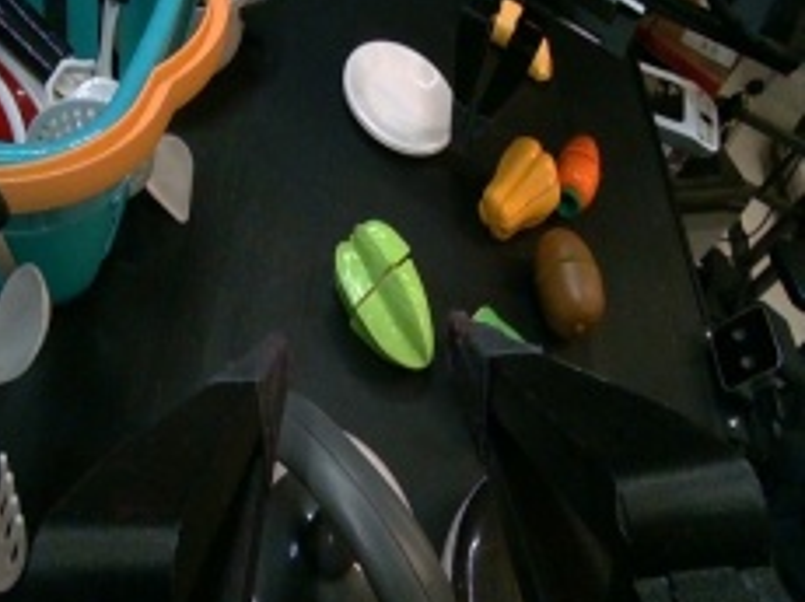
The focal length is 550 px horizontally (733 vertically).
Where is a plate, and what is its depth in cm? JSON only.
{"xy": [393, 89], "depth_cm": 46.9}
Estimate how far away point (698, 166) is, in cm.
93.7
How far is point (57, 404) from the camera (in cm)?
28.3
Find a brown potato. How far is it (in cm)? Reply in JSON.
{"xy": [568, 274], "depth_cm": 37.6}
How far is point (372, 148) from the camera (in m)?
0.438
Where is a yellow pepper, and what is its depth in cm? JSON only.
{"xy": [523, 190], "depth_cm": 40.3}
